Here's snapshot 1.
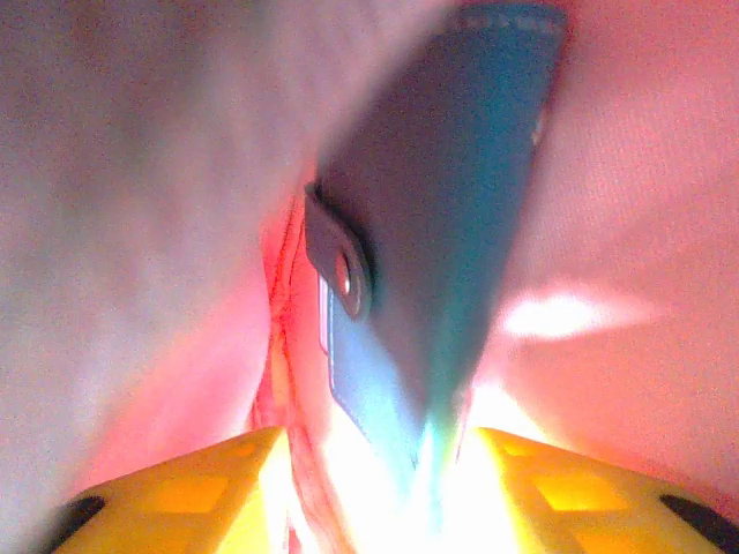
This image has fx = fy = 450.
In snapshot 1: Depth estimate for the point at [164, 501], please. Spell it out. seven centimetres
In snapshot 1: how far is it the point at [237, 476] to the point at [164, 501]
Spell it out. one centimetre
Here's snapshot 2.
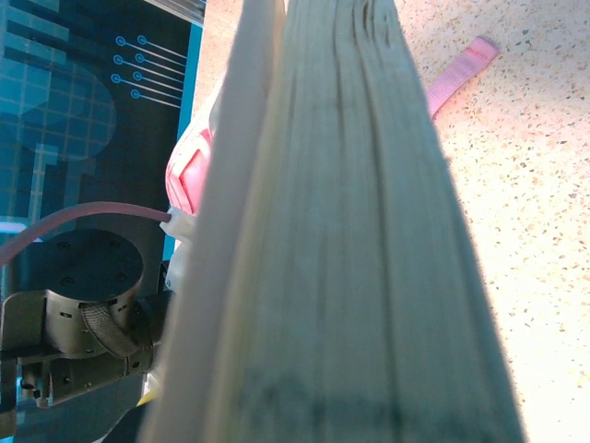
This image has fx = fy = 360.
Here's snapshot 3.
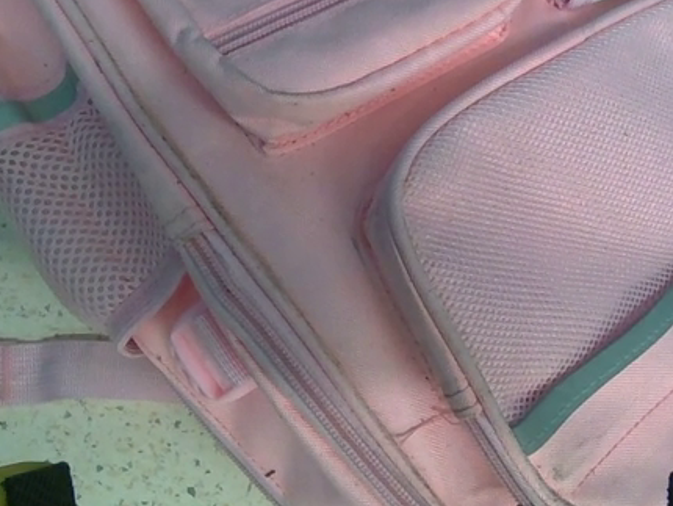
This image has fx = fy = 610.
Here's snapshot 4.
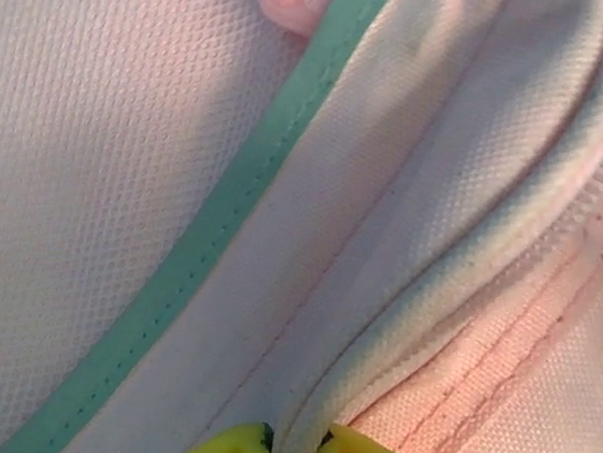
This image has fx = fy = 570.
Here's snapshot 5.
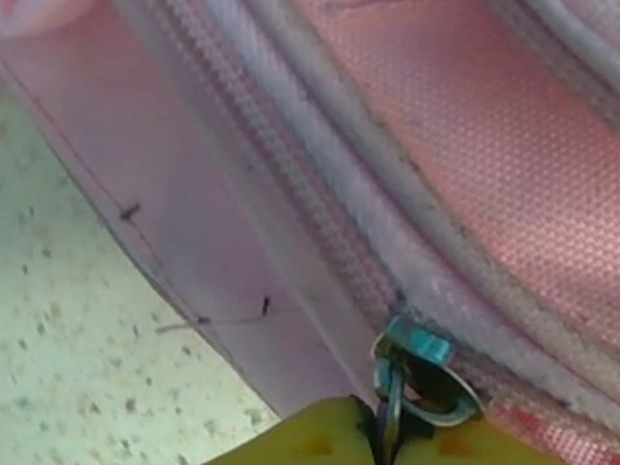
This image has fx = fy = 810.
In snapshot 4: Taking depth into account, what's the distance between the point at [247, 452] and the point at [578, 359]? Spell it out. seven centimetres
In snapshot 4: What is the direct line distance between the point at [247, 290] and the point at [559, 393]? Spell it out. six centimetres
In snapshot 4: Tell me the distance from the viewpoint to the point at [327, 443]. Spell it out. eight centimetres
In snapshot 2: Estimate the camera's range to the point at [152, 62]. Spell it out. seventy-five centimetres
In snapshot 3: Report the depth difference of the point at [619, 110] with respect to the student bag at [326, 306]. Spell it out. four centimetres
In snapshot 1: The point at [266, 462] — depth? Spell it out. eight centimetres
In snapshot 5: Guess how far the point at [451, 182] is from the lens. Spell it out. eight centimetres
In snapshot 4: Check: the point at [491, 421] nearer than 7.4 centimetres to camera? no
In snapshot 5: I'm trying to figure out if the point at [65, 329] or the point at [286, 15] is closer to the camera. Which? the point at [286, 15]
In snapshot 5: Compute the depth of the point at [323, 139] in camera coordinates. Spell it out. eight centimetres
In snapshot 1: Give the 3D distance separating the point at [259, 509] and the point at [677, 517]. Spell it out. six centimetres
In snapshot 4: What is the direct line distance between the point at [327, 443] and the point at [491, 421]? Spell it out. four centimetres
